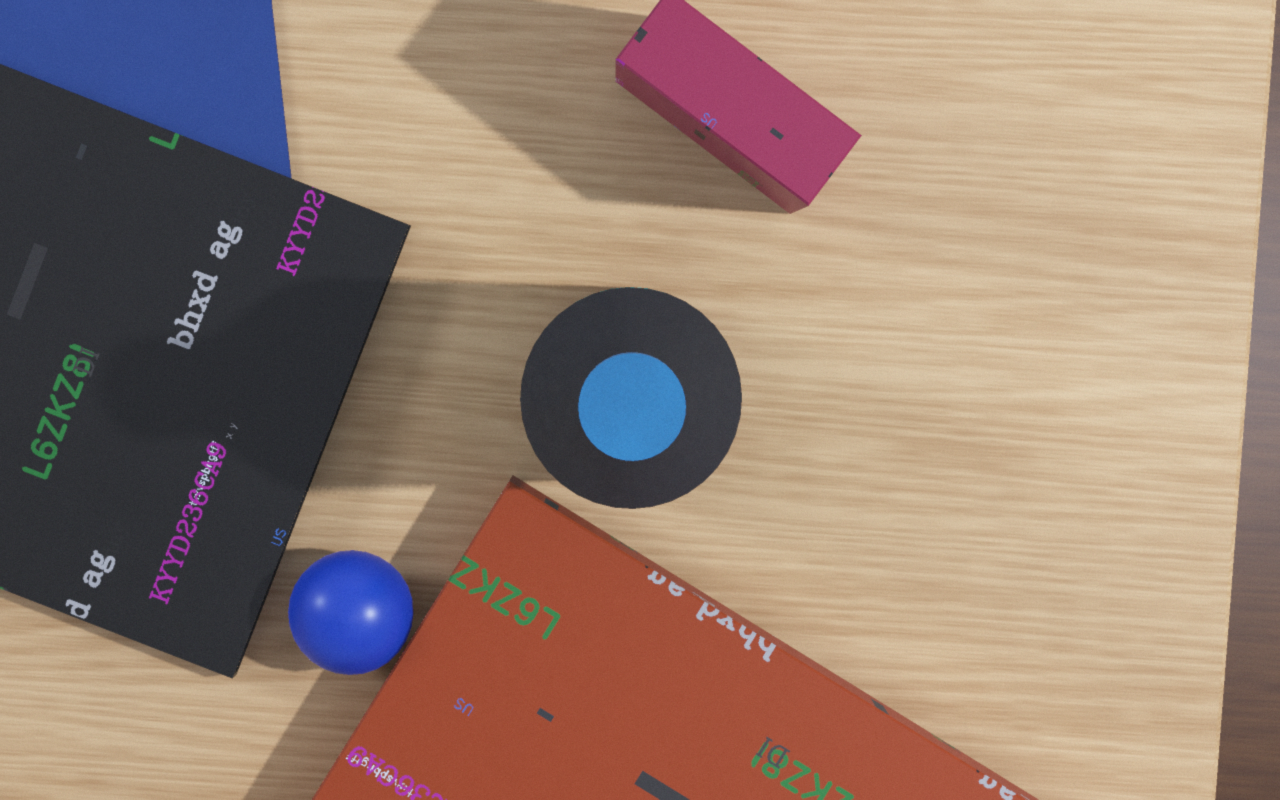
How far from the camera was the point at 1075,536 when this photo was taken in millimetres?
906

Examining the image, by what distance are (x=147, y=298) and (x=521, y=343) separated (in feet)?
0.428

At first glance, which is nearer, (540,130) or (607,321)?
(607,321)

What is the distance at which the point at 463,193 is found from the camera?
0.899 m

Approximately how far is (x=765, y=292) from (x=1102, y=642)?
0.565 feet

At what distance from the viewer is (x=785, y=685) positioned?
2.877 feet

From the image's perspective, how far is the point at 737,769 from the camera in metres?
0.878

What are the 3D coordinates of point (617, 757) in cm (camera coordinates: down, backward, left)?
(12.2, -87.7, 0.8)

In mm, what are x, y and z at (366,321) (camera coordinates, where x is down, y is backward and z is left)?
(-27, -887, 95)

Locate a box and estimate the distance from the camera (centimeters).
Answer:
(733, 104), 80.9 centimeters

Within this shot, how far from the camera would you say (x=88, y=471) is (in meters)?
0.888

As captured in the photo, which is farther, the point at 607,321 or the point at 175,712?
the point at 175,712

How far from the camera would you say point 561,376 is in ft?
2.459

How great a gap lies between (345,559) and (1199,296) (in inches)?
12.31

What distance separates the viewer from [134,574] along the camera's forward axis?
89.0 centimetres

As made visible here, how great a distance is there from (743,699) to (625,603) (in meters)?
0.052

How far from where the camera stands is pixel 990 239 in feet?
2.956
